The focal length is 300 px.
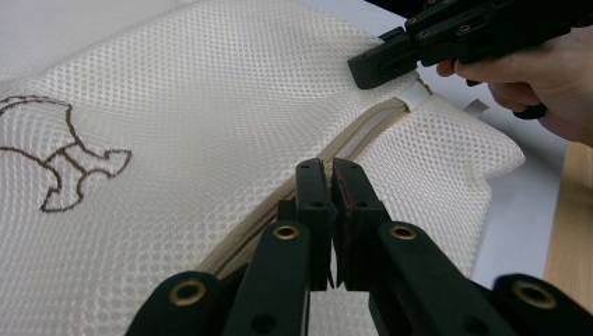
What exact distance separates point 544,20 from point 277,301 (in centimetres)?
18.8

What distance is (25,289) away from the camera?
0.368 feet

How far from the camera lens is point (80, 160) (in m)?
0.174

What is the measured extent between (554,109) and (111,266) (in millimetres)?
256

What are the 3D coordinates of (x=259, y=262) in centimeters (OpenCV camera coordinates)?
(-0.7, 1.9, 6.1)

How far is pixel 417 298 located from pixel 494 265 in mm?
187

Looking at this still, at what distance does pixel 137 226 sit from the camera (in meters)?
0.133

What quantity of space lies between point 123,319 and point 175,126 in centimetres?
13.7

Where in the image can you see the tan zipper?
(364, 129)

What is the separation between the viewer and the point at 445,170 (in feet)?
0.596

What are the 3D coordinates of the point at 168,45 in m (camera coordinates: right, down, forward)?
(-0.093, -0.090, 0.221)

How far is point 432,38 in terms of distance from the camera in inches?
6.76

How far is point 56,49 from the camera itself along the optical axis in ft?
0.823

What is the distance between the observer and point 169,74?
0.716 ft

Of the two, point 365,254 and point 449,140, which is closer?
point 365,254

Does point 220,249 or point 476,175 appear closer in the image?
point 220,249

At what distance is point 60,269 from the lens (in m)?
0.116

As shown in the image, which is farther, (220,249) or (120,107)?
(120,107)
